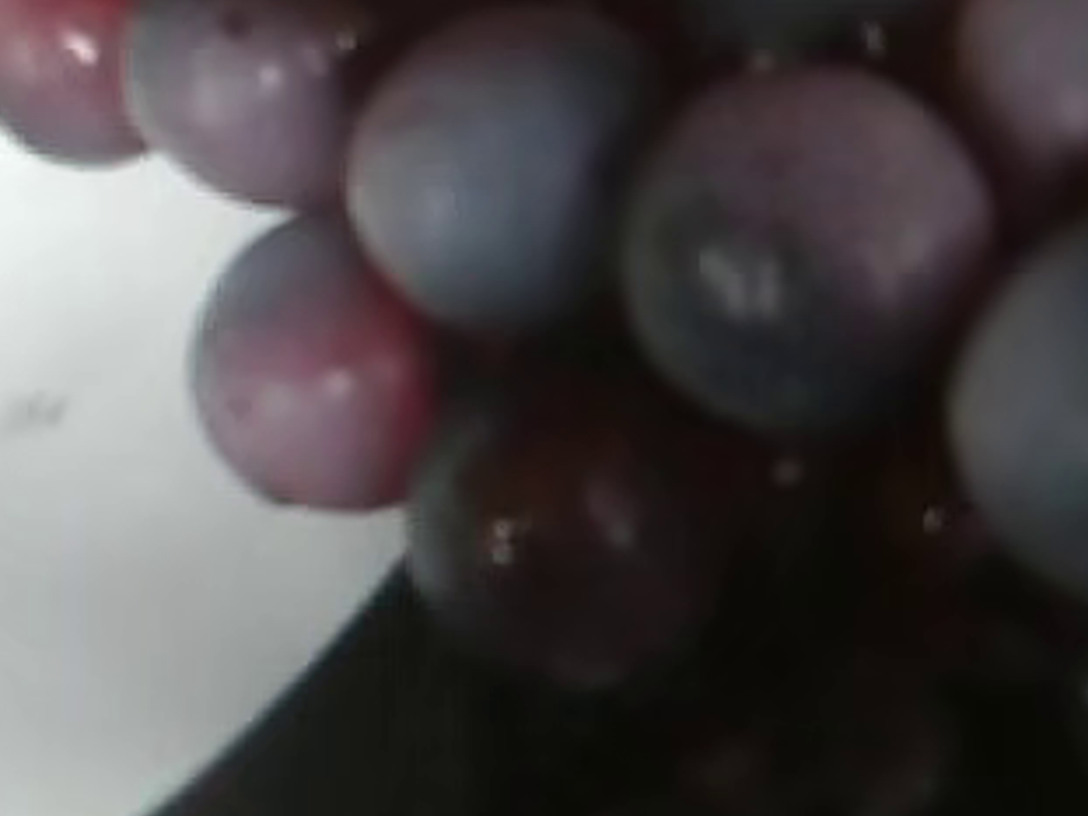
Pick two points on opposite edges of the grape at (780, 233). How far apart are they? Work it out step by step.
True span ≈ 1.7 cm
Opposite edges: (662, 144), (933, 348)
Apparent span = √((933 − 662)² + (348 − 144)²) = 339 px
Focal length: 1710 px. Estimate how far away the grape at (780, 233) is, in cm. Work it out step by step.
Depth = focal length × true span ÷ apparent span = 1710 × 1.7 ÷ 339 = 8.6 cm
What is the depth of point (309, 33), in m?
0.10
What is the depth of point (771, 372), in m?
0.08
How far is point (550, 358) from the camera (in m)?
0.09
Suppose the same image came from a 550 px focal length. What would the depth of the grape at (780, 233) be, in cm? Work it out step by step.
Depth = focal length × true span ÷ apparent span = 550 × 1.7 ÷ 339 = 2.8 cm
